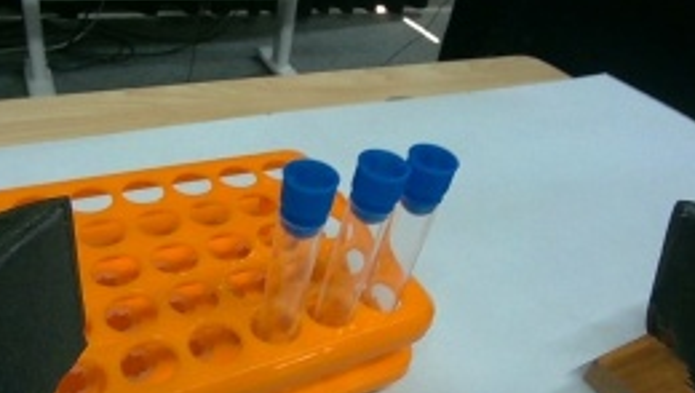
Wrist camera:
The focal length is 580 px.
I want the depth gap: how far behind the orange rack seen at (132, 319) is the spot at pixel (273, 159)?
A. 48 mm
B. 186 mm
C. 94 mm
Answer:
C
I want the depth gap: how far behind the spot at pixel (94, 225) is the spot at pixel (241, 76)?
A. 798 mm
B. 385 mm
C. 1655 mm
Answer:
C
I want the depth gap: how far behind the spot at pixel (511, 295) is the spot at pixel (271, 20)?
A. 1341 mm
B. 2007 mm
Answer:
B
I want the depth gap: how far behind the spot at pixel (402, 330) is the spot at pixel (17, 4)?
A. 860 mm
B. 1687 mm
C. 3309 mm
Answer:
B
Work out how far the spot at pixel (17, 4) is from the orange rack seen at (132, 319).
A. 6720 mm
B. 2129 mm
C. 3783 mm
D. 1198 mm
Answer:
B
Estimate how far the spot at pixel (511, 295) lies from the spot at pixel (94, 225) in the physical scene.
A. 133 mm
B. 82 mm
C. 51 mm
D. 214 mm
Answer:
D
